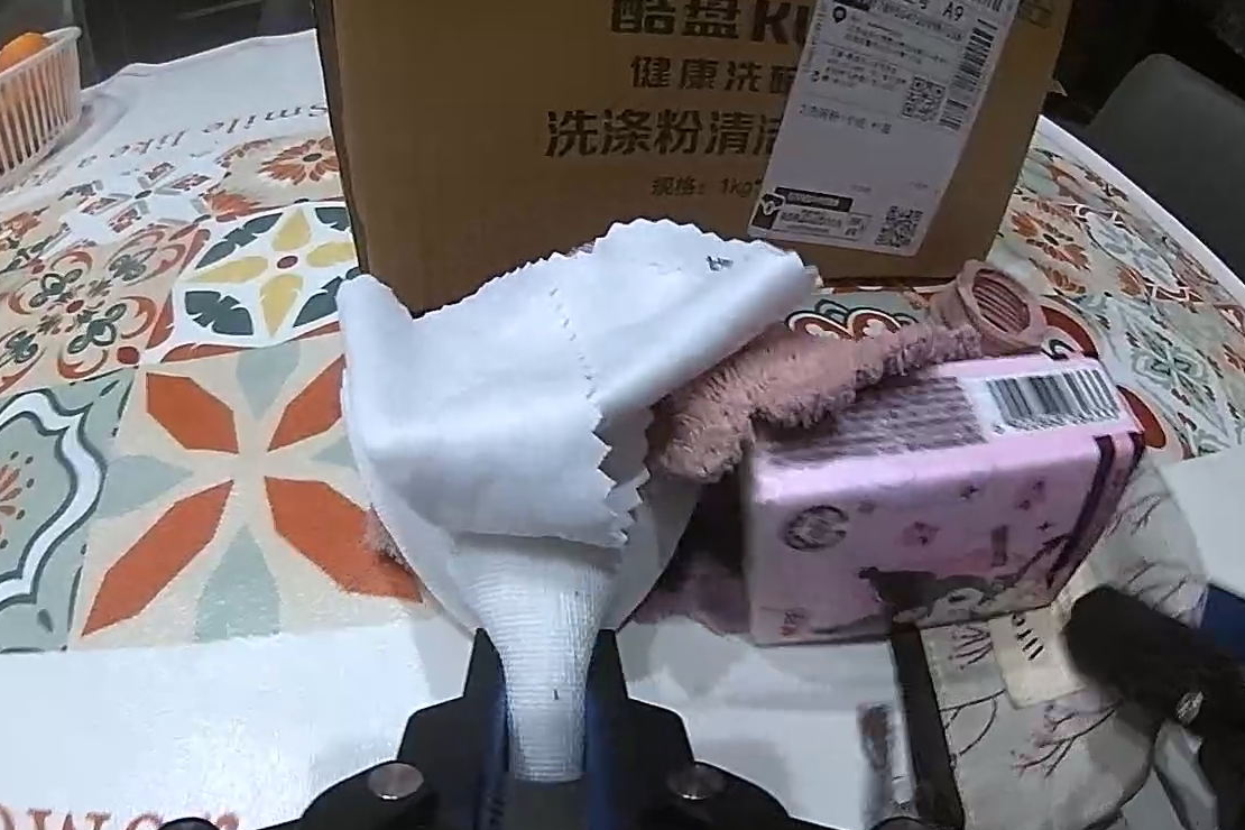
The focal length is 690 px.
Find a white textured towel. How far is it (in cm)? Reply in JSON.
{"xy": [497, 418], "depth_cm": 9.7}
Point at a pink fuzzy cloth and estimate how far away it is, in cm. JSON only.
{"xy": [790, 378], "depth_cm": 9.6}
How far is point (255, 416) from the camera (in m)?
0.18
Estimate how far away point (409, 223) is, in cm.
17.4
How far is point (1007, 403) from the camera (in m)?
0.10
